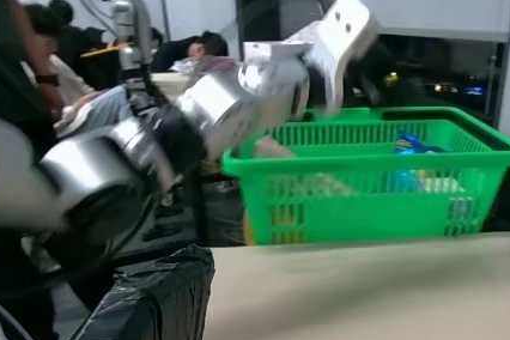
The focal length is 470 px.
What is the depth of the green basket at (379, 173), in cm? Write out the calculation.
Actual size ≈ 35.6 cm
Opposite edges: (240, 179), (506, 169)
Size in the image = √((506 − 240)² + (179 − 169)²) = 266 px
Distance = focal length × actual size ÷ size in the image = 470 × 35.6 ÷ 266 = 62.9 cm
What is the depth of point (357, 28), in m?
0.402
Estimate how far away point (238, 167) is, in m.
0.571
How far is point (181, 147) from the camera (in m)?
0.383
